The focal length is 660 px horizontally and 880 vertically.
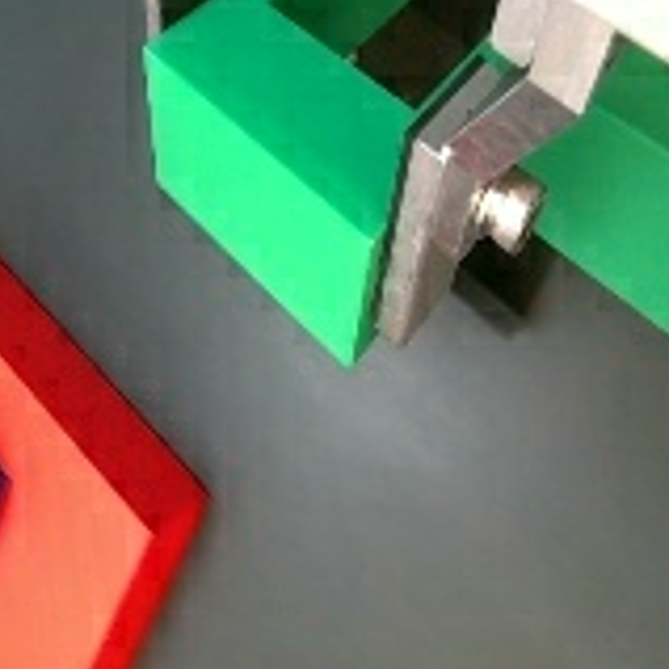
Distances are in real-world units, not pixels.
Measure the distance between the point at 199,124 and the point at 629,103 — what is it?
0.096 m

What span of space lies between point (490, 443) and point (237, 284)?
0.379 ft

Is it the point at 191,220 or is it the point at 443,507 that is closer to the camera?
the point at 443,507

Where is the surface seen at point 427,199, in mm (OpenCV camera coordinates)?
(16, -18, 117)

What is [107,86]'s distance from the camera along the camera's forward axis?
303 millimetres

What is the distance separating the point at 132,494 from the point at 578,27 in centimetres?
20.9

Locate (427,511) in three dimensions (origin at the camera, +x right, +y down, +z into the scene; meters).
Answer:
(0.036, 0.053, 0.270)

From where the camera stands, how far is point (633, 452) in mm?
250

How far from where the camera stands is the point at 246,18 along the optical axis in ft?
0.504

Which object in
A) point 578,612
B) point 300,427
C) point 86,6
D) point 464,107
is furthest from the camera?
point 86,6

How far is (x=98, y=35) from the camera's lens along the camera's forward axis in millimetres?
303

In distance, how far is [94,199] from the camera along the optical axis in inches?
12.09

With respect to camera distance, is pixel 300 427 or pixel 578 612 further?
pixel 300 427

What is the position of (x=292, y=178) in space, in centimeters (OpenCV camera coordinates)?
(-0.9, -2.4, 13.3)

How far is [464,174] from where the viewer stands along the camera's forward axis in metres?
0.113

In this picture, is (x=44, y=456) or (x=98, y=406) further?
(x=98, y=406)

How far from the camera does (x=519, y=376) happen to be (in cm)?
25.9

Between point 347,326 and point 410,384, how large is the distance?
0.435ft

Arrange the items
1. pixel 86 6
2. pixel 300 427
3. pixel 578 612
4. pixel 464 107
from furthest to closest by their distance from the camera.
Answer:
pixel 86 6 → pixel 300 427 → pixel 578 612 → pixel 464 107

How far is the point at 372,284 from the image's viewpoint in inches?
5.33

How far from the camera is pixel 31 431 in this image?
0.258 metres

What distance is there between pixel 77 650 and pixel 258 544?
0.269 feet

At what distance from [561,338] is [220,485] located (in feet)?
0.487
